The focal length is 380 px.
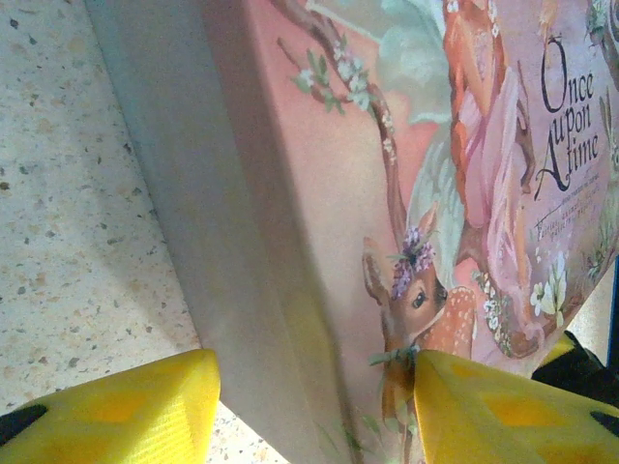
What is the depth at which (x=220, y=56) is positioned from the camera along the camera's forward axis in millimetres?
65

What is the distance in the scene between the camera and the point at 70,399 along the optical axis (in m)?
0.066

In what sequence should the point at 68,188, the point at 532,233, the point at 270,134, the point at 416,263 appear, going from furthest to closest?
the point at 532,233 → the point at 68,188 → the point at 416,263 → the point at 270,134

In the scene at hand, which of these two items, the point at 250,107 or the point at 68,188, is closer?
the point at 250,107

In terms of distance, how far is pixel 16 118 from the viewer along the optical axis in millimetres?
105

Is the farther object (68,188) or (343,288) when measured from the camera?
(68,188)

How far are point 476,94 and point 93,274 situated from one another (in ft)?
0.416

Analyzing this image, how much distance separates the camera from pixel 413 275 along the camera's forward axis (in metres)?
0.087

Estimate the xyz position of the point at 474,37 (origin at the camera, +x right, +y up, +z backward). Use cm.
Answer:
(4.4, 5.1, -9.9)

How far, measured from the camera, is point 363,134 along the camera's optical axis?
0.239ft

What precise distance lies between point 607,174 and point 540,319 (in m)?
0.101

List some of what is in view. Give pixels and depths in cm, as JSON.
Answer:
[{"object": "pink tin box", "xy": [319, 193], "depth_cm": 6.7}]

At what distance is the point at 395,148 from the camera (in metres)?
0.079

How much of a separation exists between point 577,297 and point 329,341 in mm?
159

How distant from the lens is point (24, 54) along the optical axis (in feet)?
0.346

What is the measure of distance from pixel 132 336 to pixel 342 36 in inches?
4.58

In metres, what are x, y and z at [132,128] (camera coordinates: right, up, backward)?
(-0.055, 0.032, -0.115)

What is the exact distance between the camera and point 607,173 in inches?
7.52
